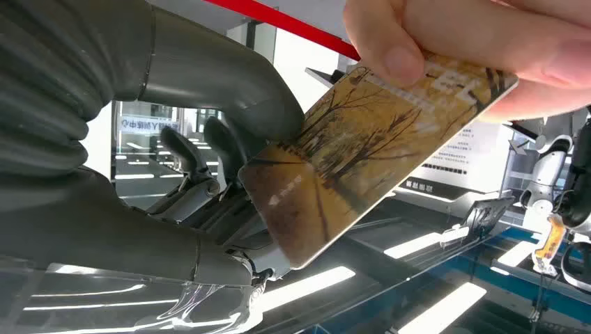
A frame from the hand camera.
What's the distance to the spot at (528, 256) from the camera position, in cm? 414.0 cm
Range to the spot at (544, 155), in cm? 130.5 cm
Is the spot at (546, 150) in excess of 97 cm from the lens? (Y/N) Y
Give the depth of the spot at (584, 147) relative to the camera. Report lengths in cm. 130.9 cm
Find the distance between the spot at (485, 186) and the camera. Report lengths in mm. 6515 mm
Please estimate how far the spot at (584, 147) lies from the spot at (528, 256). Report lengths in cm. 369.5 cm
